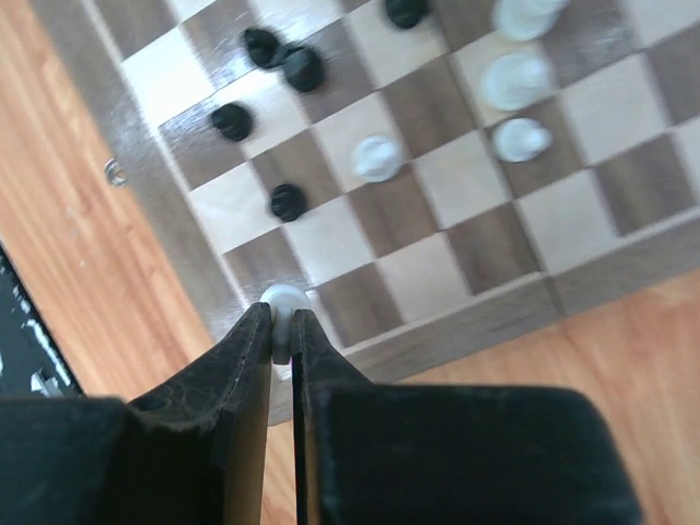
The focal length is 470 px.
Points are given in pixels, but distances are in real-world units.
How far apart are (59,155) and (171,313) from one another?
99 mm

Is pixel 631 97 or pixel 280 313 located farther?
pixel 631 97

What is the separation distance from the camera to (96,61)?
0.620 ft

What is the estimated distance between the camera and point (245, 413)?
7.0 cm

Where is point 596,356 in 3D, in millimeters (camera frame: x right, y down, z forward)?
(113, 43, 230)

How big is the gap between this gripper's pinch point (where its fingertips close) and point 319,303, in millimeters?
59

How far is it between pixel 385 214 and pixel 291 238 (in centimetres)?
4.1

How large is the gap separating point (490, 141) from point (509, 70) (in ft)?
0.085

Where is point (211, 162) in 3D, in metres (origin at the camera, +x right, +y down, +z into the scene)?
(-0.059, -0.043, 0.196)

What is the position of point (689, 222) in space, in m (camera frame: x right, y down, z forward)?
(0.127, -0.015, 0.189)

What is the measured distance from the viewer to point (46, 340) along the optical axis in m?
0.248

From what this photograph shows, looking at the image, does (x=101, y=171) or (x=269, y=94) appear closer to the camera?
(x=269, y=94)

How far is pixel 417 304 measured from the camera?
20.3 cm

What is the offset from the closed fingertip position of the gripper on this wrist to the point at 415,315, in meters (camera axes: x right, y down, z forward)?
(0.049, 0.005, 0.056)

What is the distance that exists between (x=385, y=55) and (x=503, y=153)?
0.192 feet

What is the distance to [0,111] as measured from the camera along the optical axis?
0.221 metres

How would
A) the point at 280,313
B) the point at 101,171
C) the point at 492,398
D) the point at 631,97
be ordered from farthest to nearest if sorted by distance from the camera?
the point at 101,171
the point at 631,97
the point at 280,313
the point at 492,398

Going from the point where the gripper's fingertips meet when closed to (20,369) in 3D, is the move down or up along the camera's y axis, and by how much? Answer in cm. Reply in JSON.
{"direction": "down", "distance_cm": 4.5}

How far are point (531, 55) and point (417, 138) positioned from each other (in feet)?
0.162

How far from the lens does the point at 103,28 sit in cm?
18.6

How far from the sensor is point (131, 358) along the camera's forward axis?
246 mm

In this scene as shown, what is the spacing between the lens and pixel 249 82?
0.187 meters

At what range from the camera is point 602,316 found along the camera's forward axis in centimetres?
22.5

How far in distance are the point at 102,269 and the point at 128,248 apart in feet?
0.065

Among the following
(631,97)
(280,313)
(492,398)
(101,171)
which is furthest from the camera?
(101,171)

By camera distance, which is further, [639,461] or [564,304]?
[639,461]

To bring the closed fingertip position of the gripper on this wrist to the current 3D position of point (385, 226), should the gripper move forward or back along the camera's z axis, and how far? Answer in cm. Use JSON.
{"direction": "forward", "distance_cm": 4.9}
